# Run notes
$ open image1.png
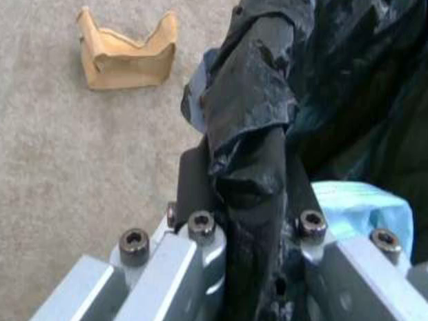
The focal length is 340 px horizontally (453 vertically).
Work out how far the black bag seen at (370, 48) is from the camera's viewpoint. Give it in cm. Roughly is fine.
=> 16
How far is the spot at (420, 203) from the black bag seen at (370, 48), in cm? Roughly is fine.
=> 10
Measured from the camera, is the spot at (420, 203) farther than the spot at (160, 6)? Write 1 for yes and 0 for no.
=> 0
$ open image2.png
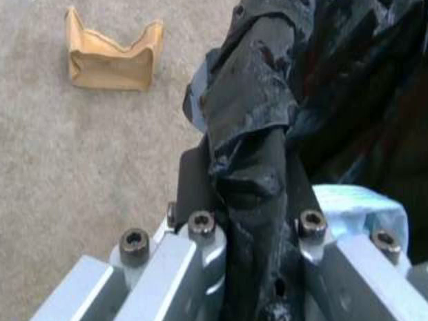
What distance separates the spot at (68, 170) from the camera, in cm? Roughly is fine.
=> 48
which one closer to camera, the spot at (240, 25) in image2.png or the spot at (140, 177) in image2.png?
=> spot at (240, 25) in image2.png
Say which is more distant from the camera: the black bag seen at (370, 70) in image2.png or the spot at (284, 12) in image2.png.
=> black bag seen at (370, 70) in image2.png
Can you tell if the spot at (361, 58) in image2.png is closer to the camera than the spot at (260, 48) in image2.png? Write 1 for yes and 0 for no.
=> 0
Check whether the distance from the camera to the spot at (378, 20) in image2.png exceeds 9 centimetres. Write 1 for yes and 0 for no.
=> 1
